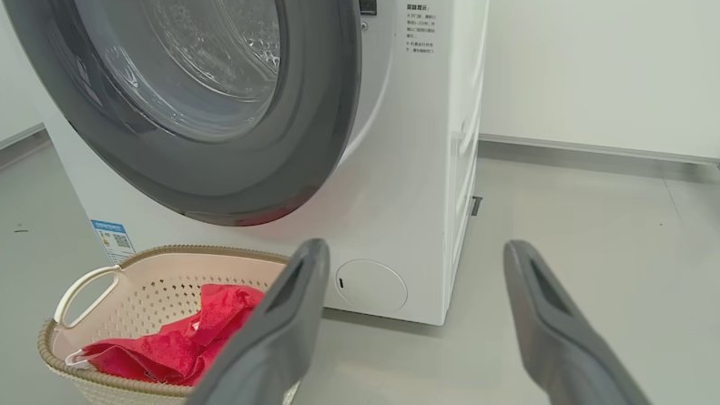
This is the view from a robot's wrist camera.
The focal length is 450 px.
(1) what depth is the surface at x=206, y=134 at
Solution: Around 586 mm.
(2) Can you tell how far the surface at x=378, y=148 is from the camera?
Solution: The camera is 539 mm from the surface at x=378, y=148.
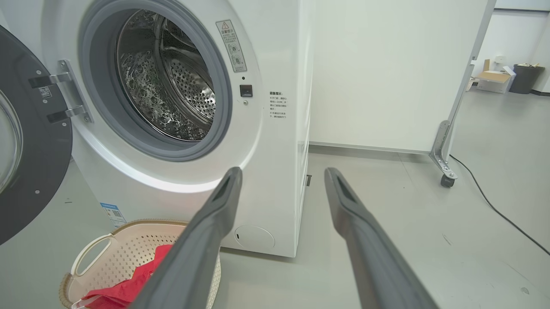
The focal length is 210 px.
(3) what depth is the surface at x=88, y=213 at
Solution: Around 787 mm.
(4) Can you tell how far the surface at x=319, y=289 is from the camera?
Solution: The camera is 530 mm from the surface at x=319, y=289.
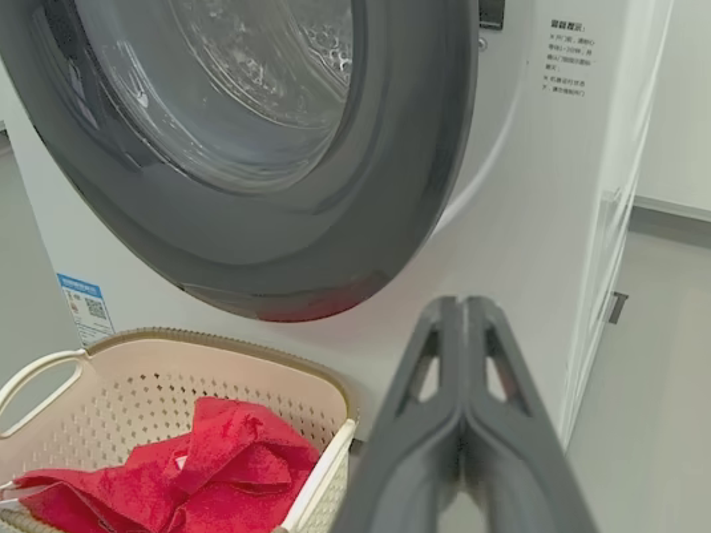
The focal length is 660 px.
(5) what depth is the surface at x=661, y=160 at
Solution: Around 1012 mm.
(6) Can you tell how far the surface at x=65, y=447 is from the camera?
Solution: The camera is 635 mm from the surface at x=65, y=447.
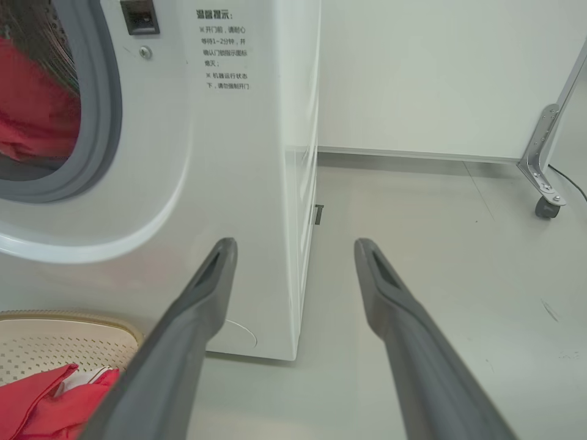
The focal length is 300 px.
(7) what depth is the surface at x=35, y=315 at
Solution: Around 385 mm.
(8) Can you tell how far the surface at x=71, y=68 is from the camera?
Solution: The camera is 260 mm from the surface at x=71, y=68.
